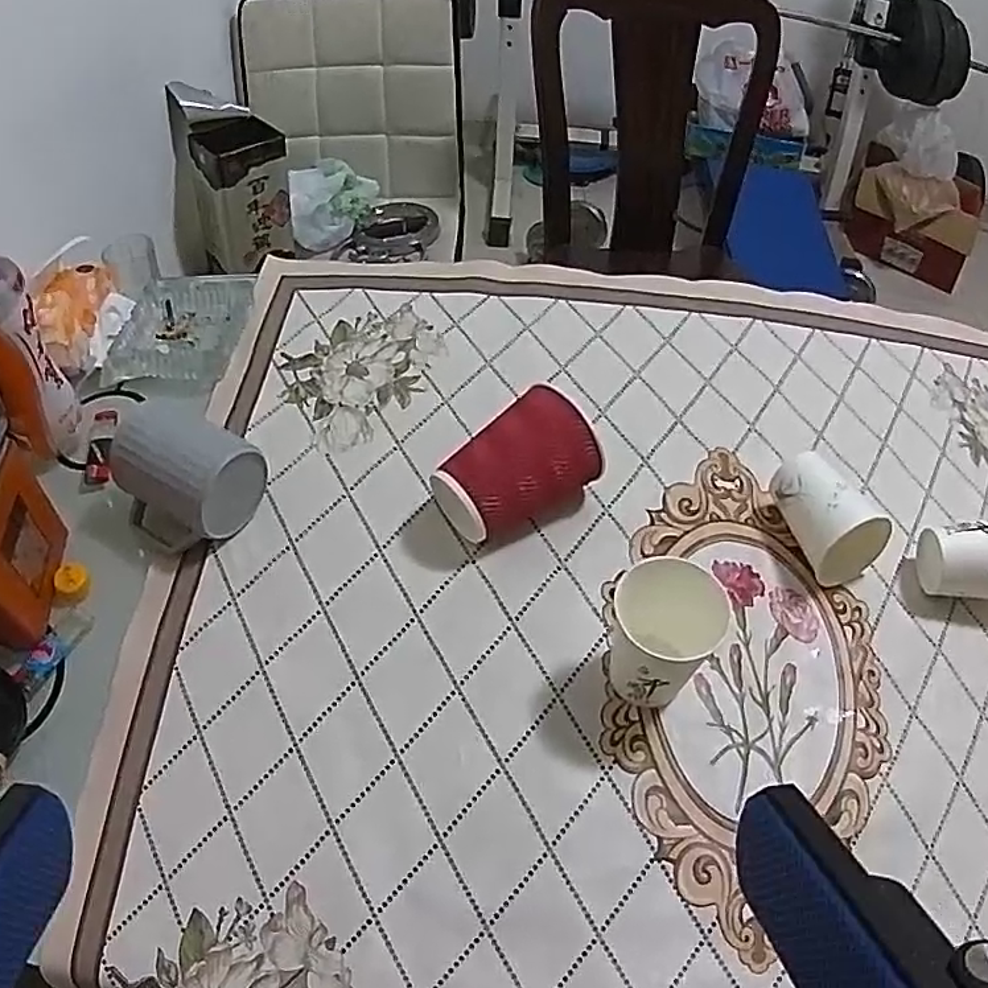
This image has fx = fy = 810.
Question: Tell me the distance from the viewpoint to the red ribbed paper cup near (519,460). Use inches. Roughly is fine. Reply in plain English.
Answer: Roughly 23 in from the viewpoint.

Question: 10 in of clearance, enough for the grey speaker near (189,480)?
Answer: yes

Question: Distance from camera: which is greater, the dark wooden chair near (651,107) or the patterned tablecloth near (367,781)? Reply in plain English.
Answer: The dark wooden chair sits farther back.

